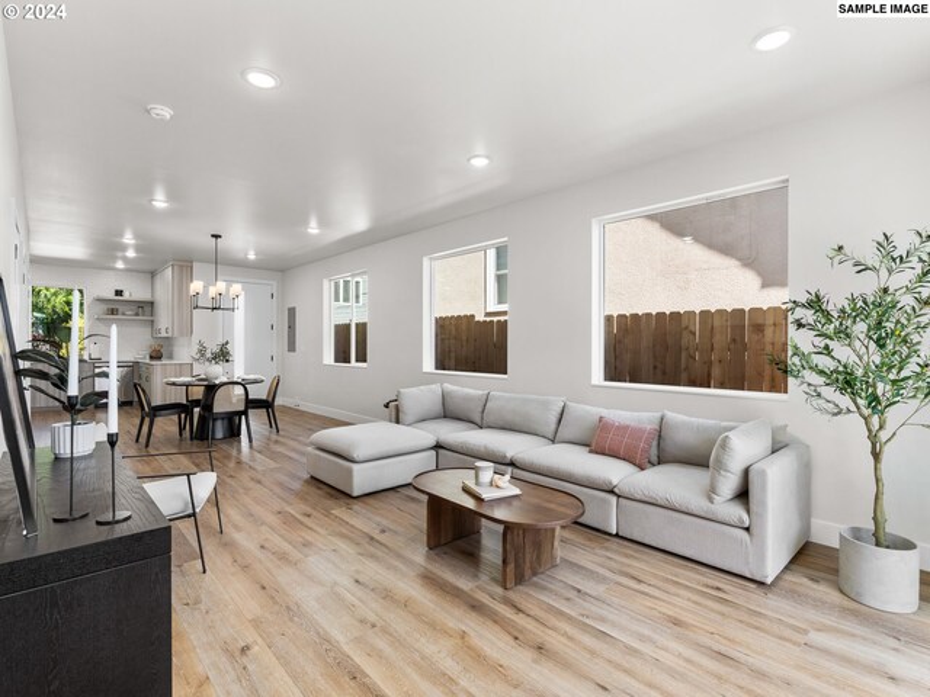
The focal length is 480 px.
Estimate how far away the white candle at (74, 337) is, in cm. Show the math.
Opposite edges: (74, 289), (72, 398)
Physical size ≈ 31.6 cm
Size in the image = √((74 − 72)² + (398 − 289)²) = 109 px
Distance = focal length × physical size / size in the image = 480 × 31.6 / 109 = 139.2 cm
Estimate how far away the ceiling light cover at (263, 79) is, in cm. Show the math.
Opposite edges: (243, 75), (278, 82)
Physical size ≈ 19.1 cm
Size in the image = √((278 − 243)² + (82 − 75)²) = 36 px
Distance = focal length × physical size / size in the image = 480 × 19.1 / 36 = 254.7 cm
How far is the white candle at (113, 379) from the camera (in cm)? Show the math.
Opposite edges: (113, 324), (113, 434)
Physical size ≈ 28.3 cm
Size in the image = 434 − 324 = 110 px
Distance = focal length × physical size / size in the image = 480 × 28.3 / 110 = 123.5 cm
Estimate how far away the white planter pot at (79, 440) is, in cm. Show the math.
Opposite edges: (50, 440), (96, 440)
Physical size ≈ 18.4 cm
Size in the image = 96 − 50 = 46 px
Distance = focal length × physical size / size in the image = 480 × 18.4 / 46 = 192.0 cm
